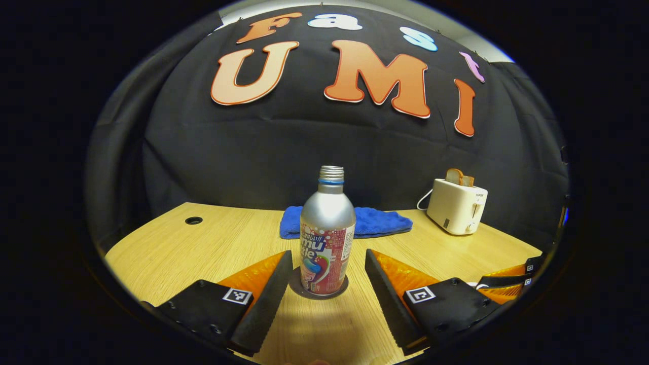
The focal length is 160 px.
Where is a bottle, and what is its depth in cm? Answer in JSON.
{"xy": [326, 238], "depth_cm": 13.9}
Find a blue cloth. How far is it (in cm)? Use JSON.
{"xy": [372, 223], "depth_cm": 36.0}
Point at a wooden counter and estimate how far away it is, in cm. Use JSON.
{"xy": [203, 243], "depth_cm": 23.5}
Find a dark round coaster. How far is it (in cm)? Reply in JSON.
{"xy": [320, 296], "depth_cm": 16.0}
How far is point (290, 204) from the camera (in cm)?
46.2
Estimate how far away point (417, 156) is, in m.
0.47
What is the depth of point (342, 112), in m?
0.39
